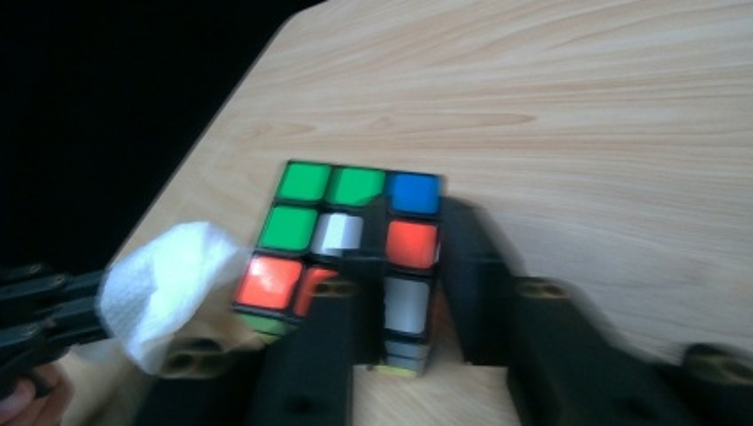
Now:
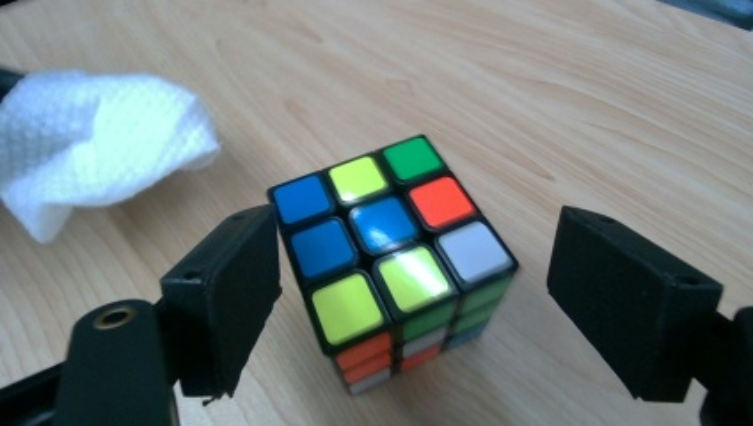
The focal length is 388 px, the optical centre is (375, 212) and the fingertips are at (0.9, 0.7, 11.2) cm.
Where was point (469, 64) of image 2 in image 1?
[427, 70]
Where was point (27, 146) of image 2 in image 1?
[126, 311]
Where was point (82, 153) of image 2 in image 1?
[155, 299]
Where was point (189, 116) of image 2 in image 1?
[209, 237]
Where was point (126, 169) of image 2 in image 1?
[182, 296]
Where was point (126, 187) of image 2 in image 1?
[186, 309]
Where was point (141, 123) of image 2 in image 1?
[181, 259]
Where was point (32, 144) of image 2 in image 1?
[128, 308]
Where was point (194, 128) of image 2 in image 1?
[216, 244]
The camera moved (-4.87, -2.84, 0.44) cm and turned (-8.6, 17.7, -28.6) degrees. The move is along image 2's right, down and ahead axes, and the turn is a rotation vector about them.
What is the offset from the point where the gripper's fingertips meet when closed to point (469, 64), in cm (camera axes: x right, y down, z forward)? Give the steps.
Match in image 1: (427, 70)
Lens distortion: small
Without the rotation = (427, 70) rotated by (8.6, -17.7, 28.6) degrees = (390, 21)
Shift in x = 390 - 469 = -79 px
Pixels from centre = 390 - 375 = 15 px
Depth = (focal length * move right - pixels from centre * move ahead) / shift = (388 * (-4.87) - 15 * 0.44) / (-79) = (-1889.56 - 6.6) / (-79) = -1896.16 / (-79) = 24.0 cm
Right of the camera = (x - centre x) * depth / focal length = (469 - 375) * 24.0 / 388 = 5.8 cm
Down from the camera = (y - centre y) * depth / focal length = (64 - 212) * 24.0 / 388 = -9.2 cm
From the fingertips = (right, down, depth) - fingertips = (5.8, -9.2, 24.0) - (0.9, 0.7, 11.2) = (4.9, -9.9, 12.8) cm
Between the fingers? no
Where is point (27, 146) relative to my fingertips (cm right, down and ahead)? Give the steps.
Match in image 1: (126, 311)
Lens distortion: small
Without the rotation = (126, 311) rotated by (8.6, -17.7, 28.6) degrees = (-98, 67)
Shift in x = -98 - 27 = -125 px
Pixels from centre = -98 - 375 = -473 px
Depth = (focal length * move right - pixels from centre * move ahead) / shift = (388 * (-4.87) - (-473) * 0.44) / (-125) = (-1889.56 - (-208.12)) / (-125) = -1681.44 / (-125) = 13.5 cm
Right of the camera ~ -12.3 cm
Down from the camera ~ -2.3 cm
From the fingertips = (right, down, depth) - fingertips = (-12.3, -2.3, 13.5) - (0.9, 0.7, 11.2) = (-13.2, -3.0, 2.3) cm
Between the fingers? no
